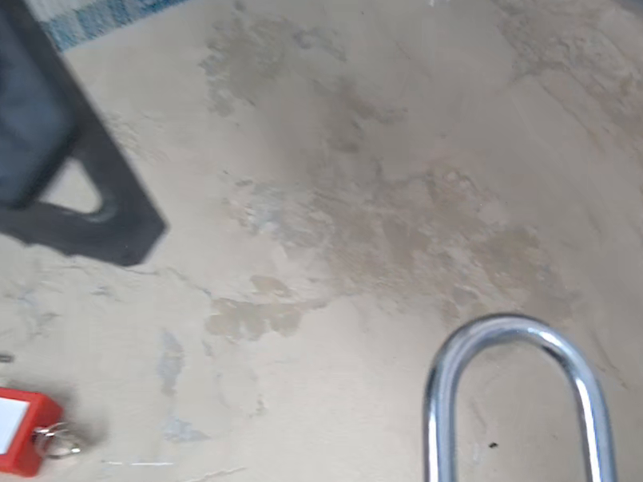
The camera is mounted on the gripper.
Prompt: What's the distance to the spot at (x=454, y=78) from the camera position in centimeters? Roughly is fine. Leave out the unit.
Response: 43

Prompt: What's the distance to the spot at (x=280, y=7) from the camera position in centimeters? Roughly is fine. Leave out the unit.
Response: 51

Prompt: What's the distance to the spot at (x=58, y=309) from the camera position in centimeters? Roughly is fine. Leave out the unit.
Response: 35

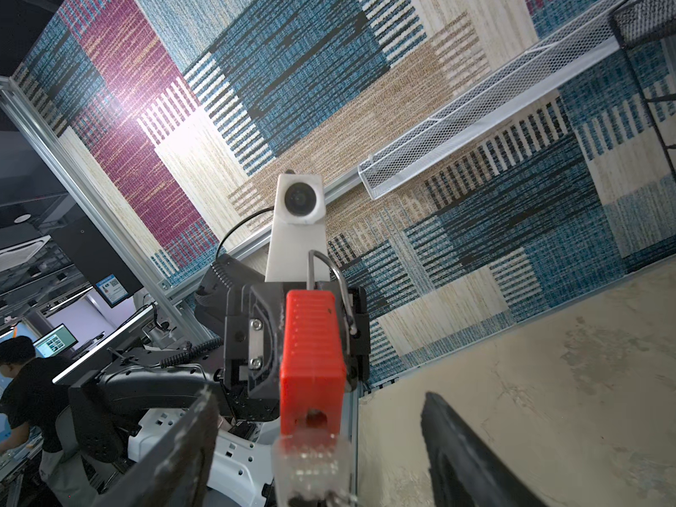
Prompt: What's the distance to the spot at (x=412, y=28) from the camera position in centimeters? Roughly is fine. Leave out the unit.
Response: 48

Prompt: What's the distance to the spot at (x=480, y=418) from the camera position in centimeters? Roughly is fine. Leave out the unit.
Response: 46

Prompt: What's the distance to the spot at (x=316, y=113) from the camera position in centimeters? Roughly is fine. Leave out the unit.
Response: 53

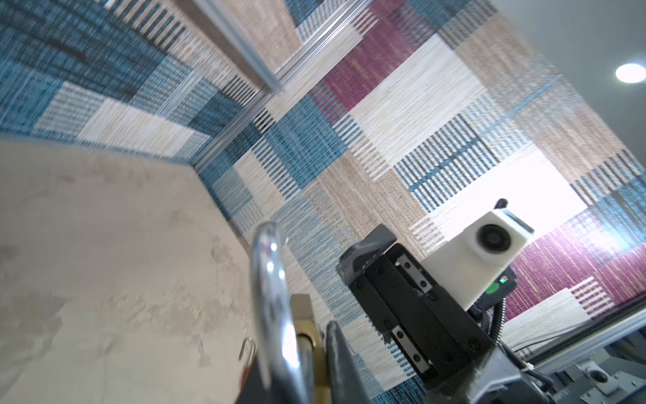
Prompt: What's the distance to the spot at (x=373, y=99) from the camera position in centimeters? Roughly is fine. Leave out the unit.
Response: 71

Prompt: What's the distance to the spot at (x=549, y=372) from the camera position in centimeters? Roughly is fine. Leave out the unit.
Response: 65

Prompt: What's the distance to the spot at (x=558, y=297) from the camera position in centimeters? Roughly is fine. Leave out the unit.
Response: 66

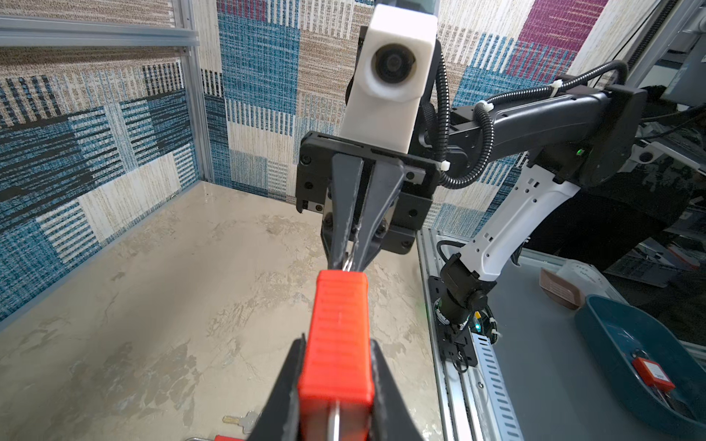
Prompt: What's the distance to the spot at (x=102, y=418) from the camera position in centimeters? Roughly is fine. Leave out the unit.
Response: 33

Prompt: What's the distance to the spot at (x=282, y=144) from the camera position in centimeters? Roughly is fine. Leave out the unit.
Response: 76

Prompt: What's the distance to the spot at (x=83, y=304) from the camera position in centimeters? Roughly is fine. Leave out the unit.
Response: 43

